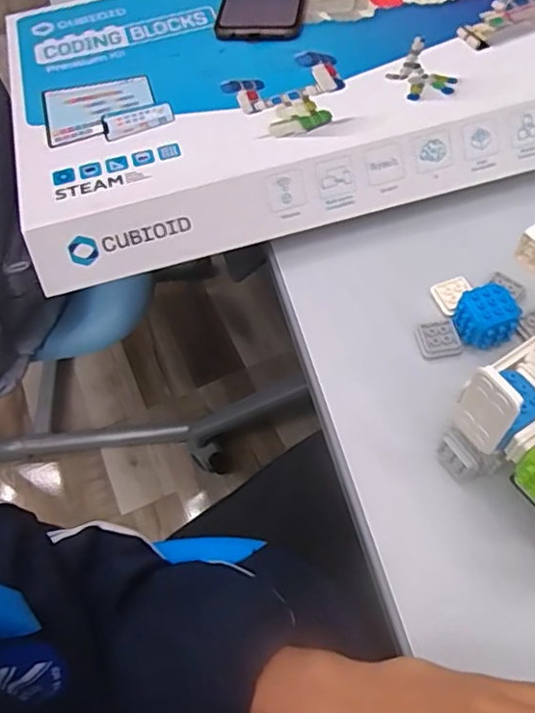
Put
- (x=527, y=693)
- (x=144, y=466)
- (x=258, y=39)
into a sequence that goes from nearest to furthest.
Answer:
(x=527, y=693)
(x=258, y=39)
(x=144, y=466)

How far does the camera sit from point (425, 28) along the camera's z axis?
1.683 feet

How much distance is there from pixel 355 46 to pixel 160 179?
214 millimetres

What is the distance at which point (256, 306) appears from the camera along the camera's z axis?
3.985 feet

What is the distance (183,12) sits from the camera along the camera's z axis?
550 mm

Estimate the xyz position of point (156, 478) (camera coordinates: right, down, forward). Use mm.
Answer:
(-189, 208, 1033)

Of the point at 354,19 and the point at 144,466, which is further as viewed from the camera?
the point at 144,466

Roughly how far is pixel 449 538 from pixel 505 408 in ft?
0.375

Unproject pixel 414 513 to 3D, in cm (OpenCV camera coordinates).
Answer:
(9.0, 9.5, 37.3)

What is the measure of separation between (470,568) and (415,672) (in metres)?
0.071

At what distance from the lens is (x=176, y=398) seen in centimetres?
110.8

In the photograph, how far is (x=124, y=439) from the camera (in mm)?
1048

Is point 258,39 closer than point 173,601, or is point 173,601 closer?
point 173,601

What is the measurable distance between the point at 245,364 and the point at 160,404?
18.0cm

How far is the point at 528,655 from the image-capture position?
0.327m

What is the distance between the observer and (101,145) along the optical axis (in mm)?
463

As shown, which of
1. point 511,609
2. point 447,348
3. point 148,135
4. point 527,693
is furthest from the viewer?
point 148,135

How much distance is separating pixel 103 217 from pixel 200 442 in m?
0.621

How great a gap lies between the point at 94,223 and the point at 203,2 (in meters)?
0.275

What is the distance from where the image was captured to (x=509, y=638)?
334 mm

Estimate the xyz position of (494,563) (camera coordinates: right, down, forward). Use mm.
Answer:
(130, 119, 354)

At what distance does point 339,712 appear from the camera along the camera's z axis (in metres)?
0.306
